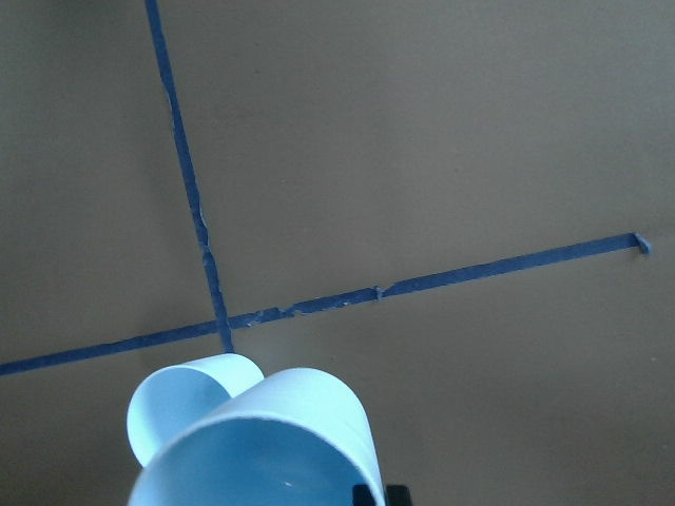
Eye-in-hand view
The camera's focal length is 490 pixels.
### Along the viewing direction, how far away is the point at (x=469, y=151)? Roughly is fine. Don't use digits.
three hundred fifty millimetres

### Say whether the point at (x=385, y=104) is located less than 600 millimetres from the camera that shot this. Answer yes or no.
yes

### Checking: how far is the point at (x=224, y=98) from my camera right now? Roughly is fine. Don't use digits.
three hundred seventy-nine millimetres

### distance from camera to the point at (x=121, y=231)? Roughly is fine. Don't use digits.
three hundred ninety-four millimetres

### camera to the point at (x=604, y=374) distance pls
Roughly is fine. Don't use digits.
three hundred thirty-seven millimetres

